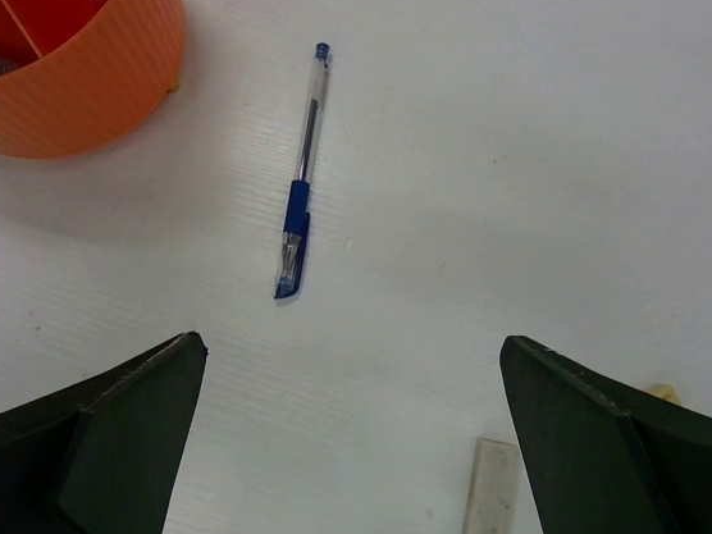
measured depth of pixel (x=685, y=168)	29.6 centimeters.
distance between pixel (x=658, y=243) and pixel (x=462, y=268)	11.5 centimeters.
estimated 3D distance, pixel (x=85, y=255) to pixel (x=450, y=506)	23.3 centimeters.
